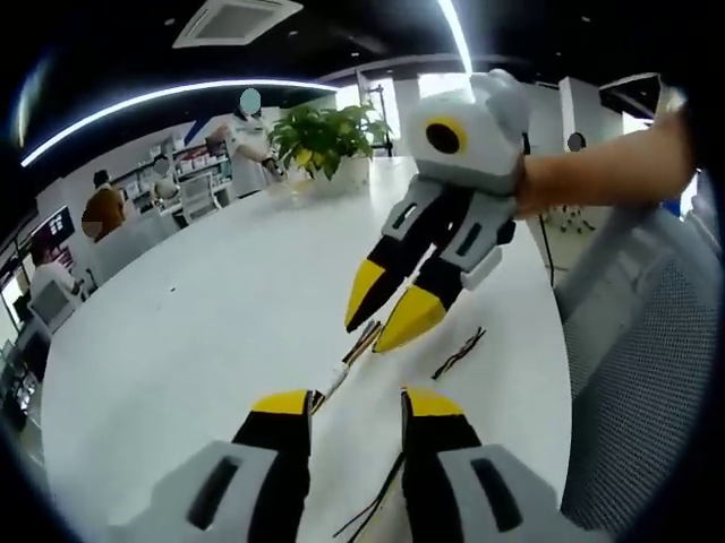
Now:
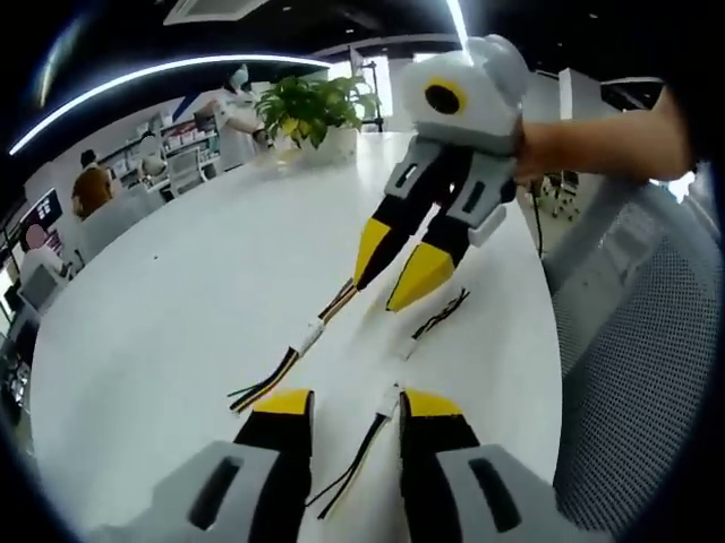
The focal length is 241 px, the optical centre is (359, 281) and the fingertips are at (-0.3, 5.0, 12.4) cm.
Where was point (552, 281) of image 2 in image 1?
[563, 309]
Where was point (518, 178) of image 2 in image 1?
[519, 215]
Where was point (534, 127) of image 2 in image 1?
[535, 162]
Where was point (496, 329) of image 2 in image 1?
[510, 363]
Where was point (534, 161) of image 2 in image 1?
[534, 197]
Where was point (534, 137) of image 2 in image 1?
[535, 173]
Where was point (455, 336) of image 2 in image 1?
[473, 372]
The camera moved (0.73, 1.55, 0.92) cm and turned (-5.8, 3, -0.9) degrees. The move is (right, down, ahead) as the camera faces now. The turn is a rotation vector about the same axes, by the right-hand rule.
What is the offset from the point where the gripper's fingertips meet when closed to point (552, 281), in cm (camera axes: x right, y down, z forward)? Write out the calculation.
In image 1: (563, 309)
Lens distortion: too large to triangulate
Estimated depth ≈ 22.1 cm
Right of the camera ≈ 23.3 cm
Down from the camera ≈ 0.0 cm
Offset = (right, down, depth) − fingertips = (23.3, 0.0, 22.1) − (-0.3, 5.0, 12.4) = (23.6, -5.0, 9.7) cm
Is that point where the fingertips would close? no
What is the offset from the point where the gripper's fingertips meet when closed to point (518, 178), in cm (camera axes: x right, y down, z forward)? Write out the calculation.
In image 1: (519, 215)
Lens distortion: too large to triangulate
Estimated depth ≈ 15.7 cm
Right of the camera ≈ 13.5 cm
Down from the camera ≈ -8.7 cm
Offset = (right, down, depth) − fingertips = (13.5, -8.7, 15.7) − (-0.3, 5.0, 12.4) = (13.8, -13.7, 3.3) cm
Is that point where the fingertips would close? no
